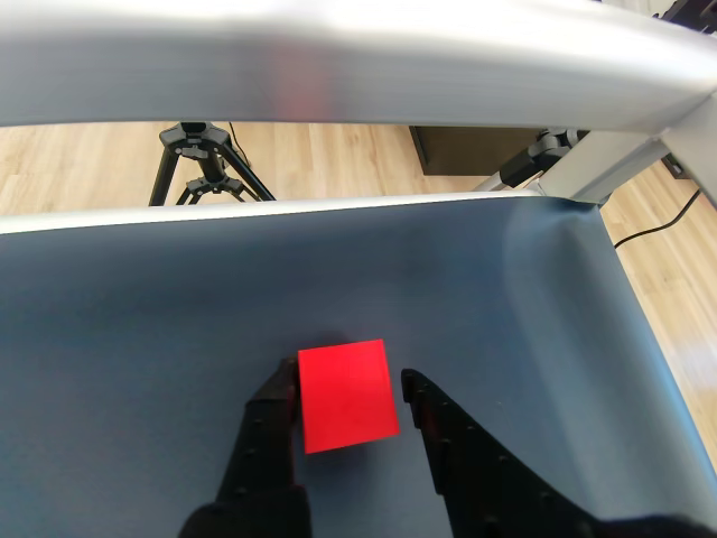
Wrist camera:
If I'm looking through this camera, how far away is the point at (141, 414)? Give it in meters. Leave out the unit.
0.123

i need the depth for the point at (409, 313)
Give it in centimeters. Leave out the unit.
15.9

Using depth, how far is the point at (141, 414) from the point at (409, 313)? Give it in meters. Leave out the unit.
0.138

